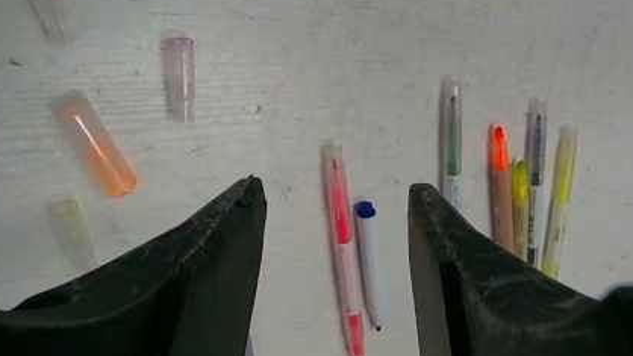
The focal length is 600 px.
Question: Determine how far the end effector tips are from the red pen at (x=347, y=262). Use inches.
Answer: Around 6.6 inches, I'd say.

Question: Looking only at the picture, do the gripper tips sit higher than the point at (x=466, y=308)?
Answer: Yes.

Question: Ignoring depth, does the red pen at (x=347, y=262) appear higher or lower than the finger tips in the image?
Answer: The red pen at (x=347, y=262) is lower in the image.

